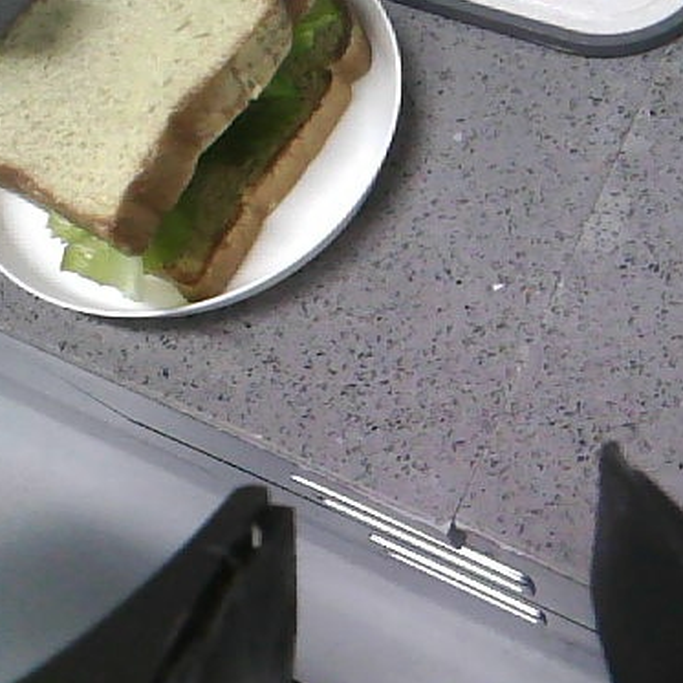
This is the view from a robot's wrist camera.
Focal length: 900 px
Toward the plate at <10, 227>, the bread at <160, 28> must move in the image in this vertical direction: down.
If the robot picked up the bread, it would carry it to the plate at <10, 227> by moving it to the left in the frame.
